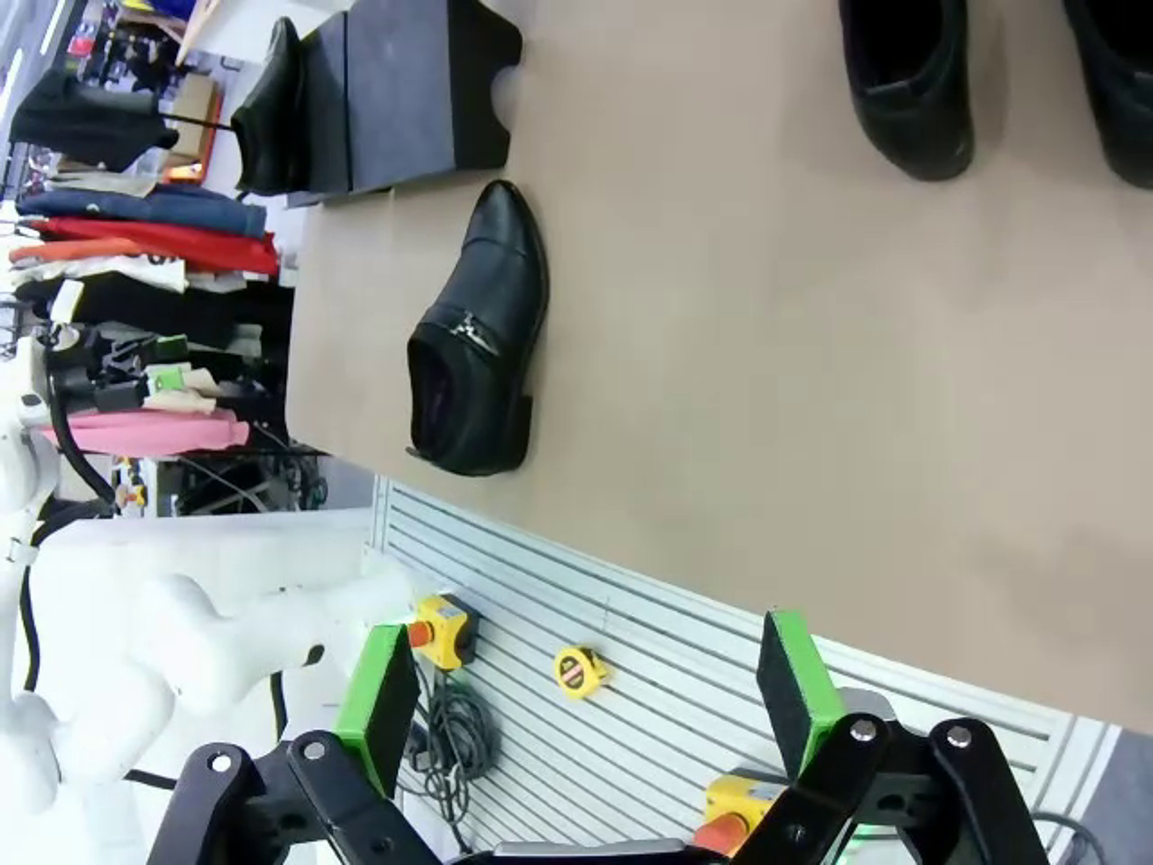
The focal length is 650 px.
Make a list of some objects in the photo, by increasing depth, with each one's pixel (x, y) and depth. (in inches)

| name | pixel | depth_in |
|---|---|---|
| black leather shoe | [907, 60] | 12.8 |
| black leather shoe | [469, 355] | 21.0 |
| yellow tape measure | [579, 671] | 27.9 |
| black leather shoe | [269, 128] | 28.8 |
| coiled black cable | [462, 746] | 33.8 |
| black garment | [89, 125] | 57.3 |
| pink garment | [137, 433] | 58.6 |
| red garment | [211, 251] | 61.5 |
| black garment | [208, 319] | 63.0 |
| cardboard box | [197, 98] | 159.4 |

